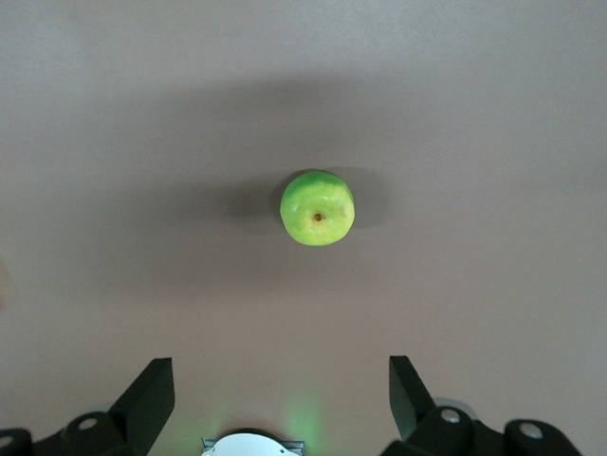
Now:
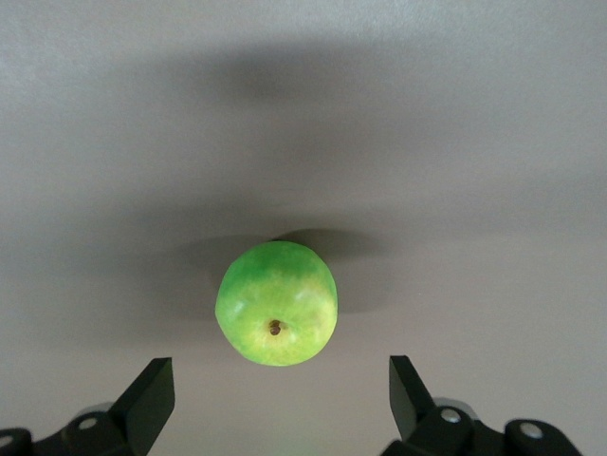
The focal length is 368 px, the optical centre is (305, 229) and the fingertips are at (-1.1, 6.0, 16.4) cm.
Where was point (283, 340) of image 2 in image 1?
[323, 224]
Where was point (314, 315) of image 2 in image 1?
[342, 209]
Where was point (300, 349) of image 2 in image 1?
[333, 231]
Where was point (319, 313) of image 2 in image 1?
[344, 208]
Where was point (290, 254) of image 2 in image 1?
[326, 175]
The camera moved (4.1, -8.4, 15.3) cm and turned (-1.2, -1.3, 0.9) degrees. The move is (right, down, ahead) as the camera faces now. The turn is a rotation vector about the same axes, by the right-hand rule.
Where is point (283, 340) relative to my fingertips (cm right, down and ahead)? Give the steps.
Same point in image 1: (323, 224)
Lens distortion: small
Corrected for the turn = (323, 224) rotated by (1.2, 1.3, -0.9) degrees = (331, 216)
Shift in y = 216 - 340 = -124 px
Pixels from centre = 216 - 229 = -13 px
Depth = (focal length * move down - pixels from centre * move ahead) / shift = (368 * (-8.4) - (-13) * 15.3) / (-124) = (-3091.2 - (-198.9)) / (-124) = -2892.3 / (-124) = 23.3 cm
Right of the camera = (x - centre x) * depth / focal length = (283 - 305) * 23.3 / 368 = -1.4 cm
Down from the camera = (y - centre y) * depth / focal length = (340 - 229) * 23.3 / 368 = 7.0 cm
Offset = (right, down, depth) - fingertips = (-1.4, 7.0, 23.3) - (-1.1, 6.0, 16.4) = (-0.3, 1.0, 6.9) cm
Between the fingers? no
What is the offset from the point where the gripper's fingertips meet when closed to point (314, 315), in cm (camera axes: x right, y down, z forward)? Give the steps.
Same point in image 1: (342, 209)
Lens distortion: small
Corrected for the turn = (342, 209) rotated by (1.2, 1.3, -0.9) degrees = (350, 201)
Shift in y = 201 - 315 = -114 px
Pixels from centre = 201 - 229 = -28 px
Depth = (focal length * move down - pixels from centre * move ahead) / shift = (368 * (-8.4) - (-28) * 15.3) / (-114) = (-3091.2 - (-428.4)) / (-114) = -2662.8 / (-114) = 23.4 cm
Right of the camera = (x - centre x) * depth / focal length = (314 - 305) * 23.4 / 368 = 0.6 cm
Down from the camera = (y - centre y) * depth / focal length = (315 - 229) * 23.4 / 368 = 5.5 cm
Offset = (right, down, depth) - fingertips = (0.6, 5.5, 23.4) - (-1.1, 6.0, 16.4) = (1.7, -0.5, 7.0) cm
Between the fingers? no
